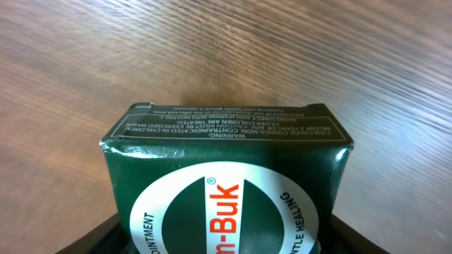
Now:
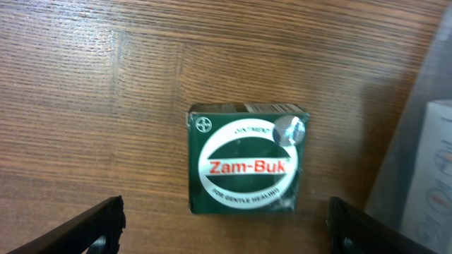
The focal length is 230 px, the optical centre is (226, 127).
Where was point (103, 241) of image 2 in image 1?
on the gripper
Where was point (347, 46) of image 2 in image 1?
out of view
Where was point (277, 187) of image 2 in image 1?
out of view
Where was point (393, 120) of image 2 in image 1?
out of view
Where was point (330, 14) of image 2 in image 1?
out of view
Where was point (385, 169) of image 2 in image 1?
out of view
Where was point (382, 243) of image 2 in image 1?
on the gripper
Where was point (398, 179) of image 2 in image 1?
out of view
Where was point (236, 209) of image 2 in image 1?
out of view
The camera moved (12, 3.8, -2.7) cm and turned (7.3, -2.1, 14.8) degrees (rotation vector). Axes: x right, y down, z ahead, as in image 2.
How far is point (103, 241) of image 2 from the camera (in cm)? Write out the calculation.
Match in image 1: it moves with the camera, so can't triangulate
Depth: about 8.2 cm
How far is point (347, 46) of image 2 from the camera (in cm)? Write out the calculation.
Match in image 1: out of view, so can't triangulate
Depth: about 13.9 cm
